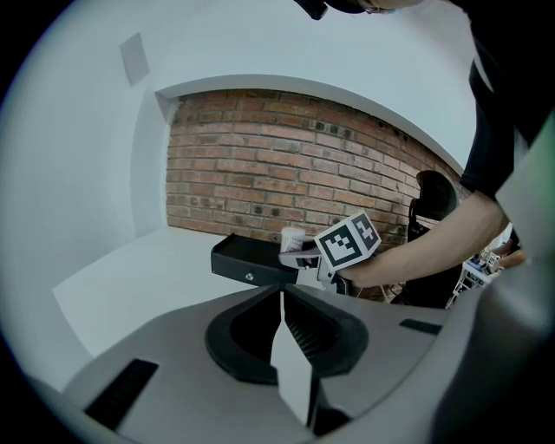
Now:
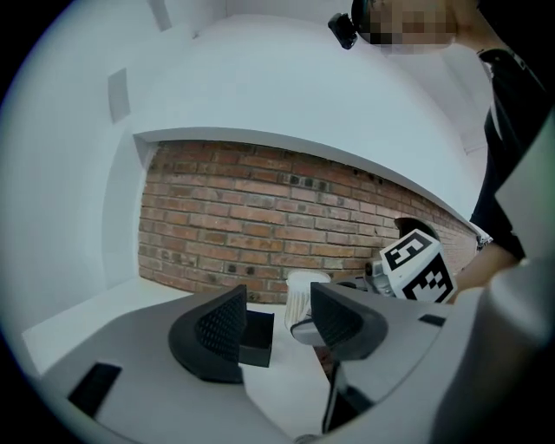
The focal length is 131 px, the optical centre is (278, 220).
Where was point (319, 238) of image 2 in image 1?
[342, 184]
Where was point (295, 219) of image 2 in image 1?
[320, 164]
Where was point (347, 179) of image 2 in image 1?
[372, 130]
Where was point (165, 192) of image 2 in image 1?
[191, 142]
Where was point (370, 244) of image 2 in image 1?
[391, 198]
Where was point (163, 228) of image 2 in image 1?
[191, 176]
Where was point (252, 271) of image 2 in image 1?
[277, 213]
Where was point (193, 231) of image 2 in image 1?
[221, 176]
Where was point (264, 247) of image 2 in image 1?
[289, 190]
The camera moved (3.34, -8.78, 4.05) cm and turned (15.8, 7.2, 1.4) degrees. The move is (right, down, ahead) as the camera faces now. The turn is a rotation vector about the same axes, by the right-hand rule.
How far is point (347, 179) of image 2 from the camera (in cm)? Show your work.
Match in image 1: (372, 130)
Lens distortion: too large to triangulate
Depth ~ 59.9 cm
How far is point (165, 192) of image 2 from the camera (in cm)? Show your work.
Match in image 1: (191, 142)
Lens distortion: too large to triangulate
Depth ~ 48.2 cm
